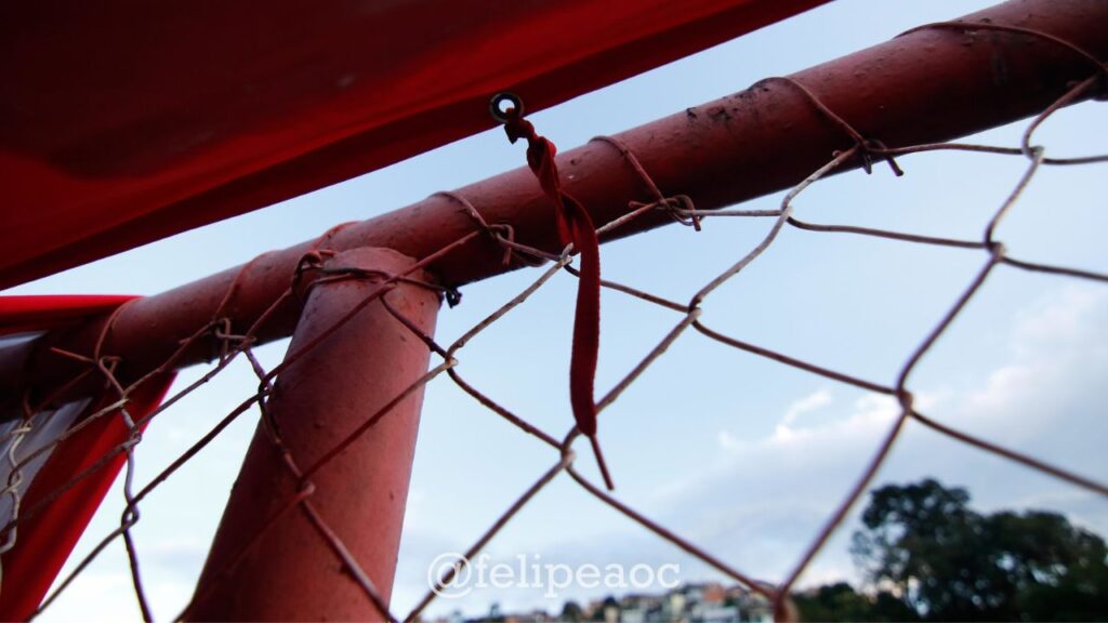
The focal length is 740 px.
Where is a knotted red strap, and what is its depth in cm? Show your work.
Position in the image: (588, 283)
Opposite edges: (514, 107), (614, 487)
Span in pixels = √((614 - 514)² + (487 - 107)²) = 393 px
True span ≈ 16.6 cm
Distance = focal length × true span / span in pixels = 740 × 16.6 / 393 = 31.3 cm
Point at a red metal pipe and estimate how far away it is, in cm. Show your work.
Position in the image: (342, 478)
Opposite edges: (273, 618), (399, 255)
Span in pixels = √((399 - 273)² + (618 - 255)²) = 384 px
True span ≈ 19.5 cm
Distance = focal length × true span / span in pixels = 740 × 19.5 / 384 = 37.6 cm
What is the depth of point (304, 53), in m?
0.400
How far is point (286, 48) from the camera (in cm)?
39.5
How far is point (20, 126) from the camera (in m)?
0.408
